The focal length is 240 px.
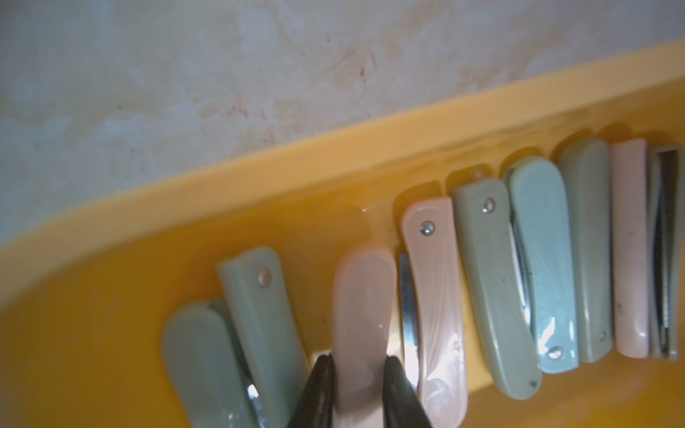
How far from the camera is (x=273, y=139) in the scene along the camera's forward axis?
0.287ft

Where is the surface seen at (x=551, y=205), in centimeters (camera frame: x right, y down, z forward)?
(8.4, -0.6, 9.8)

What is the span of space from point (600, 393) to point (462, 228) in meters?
0.121

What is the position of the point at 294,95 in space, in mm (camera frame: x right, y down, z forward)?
(-19, -42, 86)

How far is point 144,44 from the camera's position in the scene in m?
0.078

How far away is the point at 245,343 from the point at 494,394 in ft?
0.385

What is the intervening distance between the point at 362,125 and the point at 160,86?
70 millimetres

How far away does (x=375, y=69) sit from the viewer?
0.089 m

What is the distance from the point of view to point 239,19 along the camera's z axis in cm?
8.1

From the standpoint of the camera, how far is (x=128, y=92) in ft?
0.260

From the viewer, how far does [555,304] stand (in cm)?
10.5

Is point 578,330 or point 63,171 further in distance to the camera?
point 578,330

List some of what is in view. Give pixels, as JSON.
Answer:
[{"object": "pink knife", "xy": [365, 297]}]

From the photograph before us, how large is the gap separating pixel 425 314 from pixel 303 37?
0.106 meters

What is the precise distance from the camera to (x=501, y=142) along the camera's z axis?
3.90 inches

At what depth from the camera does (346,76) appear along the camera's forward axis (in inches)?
3.46

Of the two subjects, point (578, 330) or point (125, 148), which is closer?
point (125, 148)
